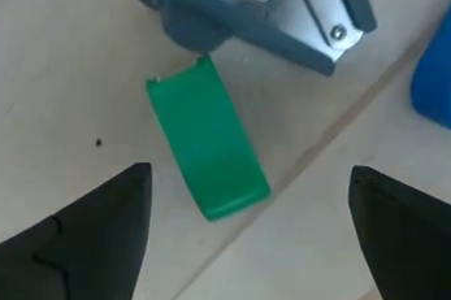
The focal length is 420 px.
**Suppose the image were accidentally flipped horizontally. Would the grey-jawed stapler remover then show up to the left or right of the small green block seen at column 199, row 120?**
Left.

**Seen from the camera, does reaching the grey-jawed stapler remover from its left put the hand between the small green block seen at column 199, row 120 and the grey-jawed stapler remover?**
Yes.

